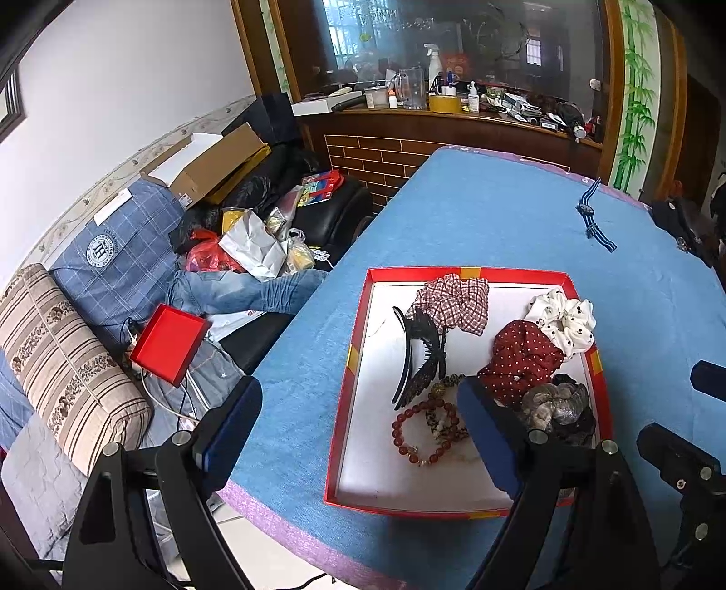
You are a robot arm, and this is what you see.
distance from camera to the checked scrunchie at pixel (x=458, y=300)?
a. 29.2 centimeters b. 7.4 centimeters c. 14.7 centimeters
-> a
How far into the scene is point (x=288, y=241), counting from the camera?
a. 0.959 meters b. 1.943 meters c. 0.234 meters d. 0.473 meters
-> a
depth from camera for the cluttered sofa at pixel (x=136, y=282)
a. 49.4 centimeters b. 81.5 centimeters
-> b
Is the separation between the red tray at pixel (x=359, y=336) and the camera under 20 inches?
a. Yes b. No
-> a
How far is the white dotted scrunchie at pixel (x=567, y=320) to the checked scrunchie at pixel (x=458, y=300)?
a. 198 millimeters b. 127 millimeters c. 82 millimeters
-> b
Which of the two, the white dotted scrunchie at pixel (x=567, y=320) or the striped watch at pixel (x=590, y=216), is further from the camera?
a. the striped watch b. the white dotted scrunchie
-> a
